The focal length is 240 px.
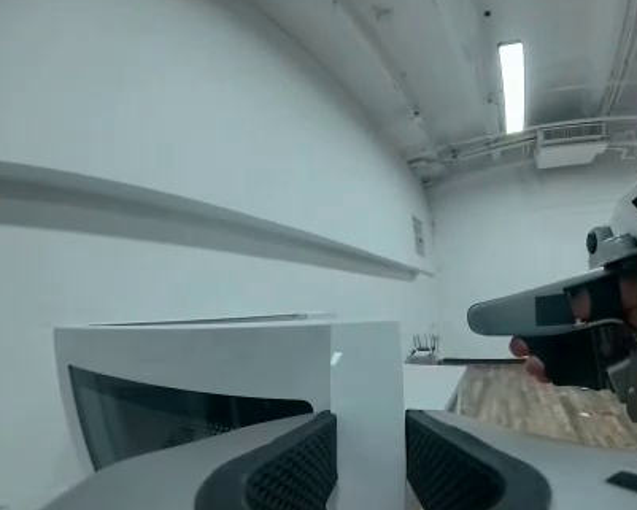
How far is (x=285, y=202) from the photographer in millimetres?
1373

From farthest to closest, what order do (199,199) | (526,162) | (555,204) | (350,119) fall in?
(526,162), (555,204), (350,119), (199,199)

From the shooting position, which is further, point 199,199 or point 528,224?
point 528,224

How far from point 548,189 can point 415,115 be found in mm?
2394

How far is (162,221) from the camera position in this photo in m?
0.984

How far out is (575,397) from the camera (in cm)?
110.3

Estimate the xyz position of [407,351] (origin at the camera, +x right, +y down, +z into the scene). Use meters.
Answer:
(1.066, 1.183, 2.626)

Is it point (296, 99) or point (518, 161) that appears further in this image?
point (518, 161)

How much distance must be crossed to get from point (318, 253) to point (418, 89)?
2.156m

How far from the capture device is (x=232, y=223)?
48.79 inches

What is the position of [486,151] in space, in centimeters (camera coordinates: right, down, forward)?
(226.3, -155.6, 278.1)

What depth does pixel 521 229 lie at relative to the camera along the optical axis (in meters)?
2.753

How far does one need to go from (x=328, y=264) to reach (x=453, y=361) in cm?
279.9

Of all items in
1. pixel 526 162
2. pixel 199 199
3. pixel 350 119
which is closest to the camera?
pixel 199 199

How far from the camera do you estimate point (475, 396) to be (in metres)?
1.731

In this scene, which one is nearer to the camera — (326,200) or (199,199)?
(199,199)

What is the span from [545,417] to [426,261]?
98.78 inches

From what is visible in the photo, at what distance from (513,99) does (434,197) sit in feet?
7.530

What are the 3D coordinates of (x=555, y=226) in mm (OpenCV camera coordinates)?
(3277, -553, 2414)

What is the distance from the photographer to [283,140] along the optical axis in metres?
1.446

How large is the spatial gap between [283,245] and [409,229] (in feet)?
6.450

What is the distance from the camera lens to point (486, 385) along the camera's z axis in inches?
75.67

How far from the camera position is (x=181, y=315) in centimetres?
96.8
